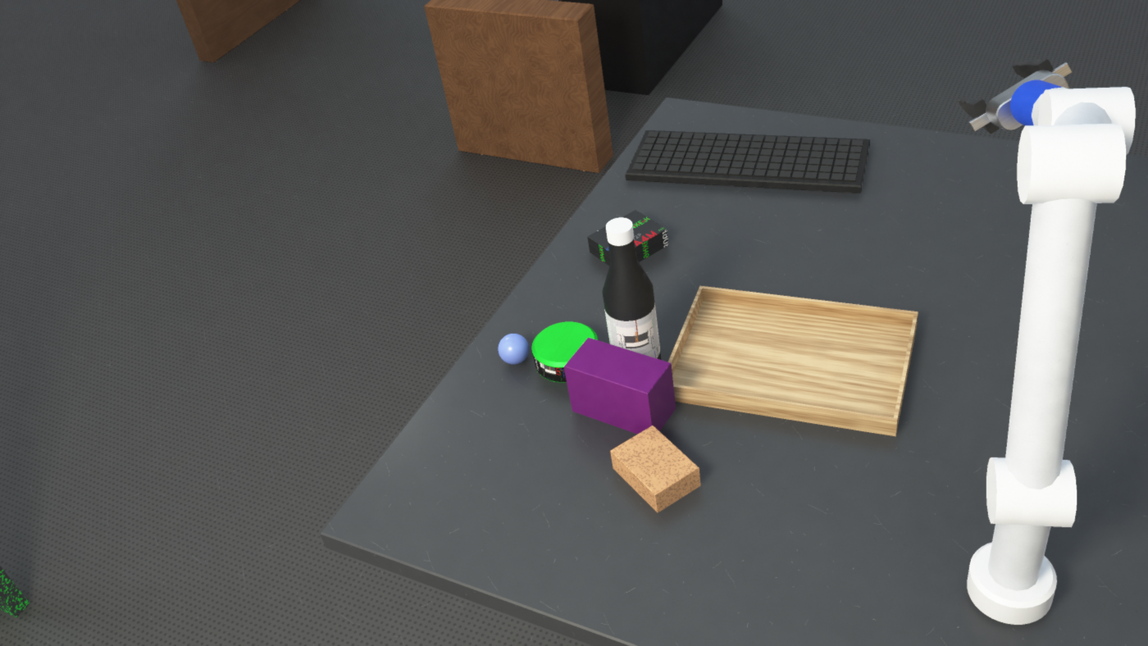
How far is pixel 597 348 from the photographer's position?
4.240ft

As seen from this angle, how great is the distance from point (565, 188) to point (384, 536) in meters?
2.016

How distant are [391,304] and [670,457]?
5.674 ft

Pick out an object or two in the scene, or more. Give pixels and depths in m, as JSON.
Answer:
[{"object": "box", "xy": [655, 468], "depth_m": 1.198}, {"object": "can", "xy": [558, 348], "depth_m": 1.367}]

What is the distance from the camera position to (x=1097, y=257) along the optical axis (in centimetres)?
141.1

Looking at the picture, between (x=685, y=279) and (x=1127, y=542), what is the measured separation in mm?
638

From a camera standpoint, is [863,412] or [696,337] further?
[696,337]

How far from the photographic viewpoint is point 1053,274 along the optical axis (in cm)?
84.4

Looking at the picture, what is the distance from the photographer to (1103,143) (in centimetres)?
79.5

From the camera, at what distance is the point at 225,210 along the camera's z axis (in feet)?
10.791

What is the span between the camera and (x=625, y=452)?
4.011 ft

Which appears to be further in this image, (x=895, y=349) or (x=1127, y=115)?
(x=895, y=349)

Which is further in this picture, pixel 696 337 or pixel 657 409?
pixel 696 337

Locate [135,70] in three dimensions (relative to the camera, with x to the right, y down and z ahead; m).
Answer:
(-1.676, -0.964, 4.144)

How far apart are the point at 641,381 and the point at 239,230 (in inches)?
88.47

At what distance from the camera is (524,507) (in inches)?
48.11

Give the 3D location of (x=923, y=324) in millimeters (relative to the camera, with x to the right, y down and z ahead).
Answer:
(439, 2, 1360)

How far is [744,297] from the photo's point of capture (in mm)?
1420
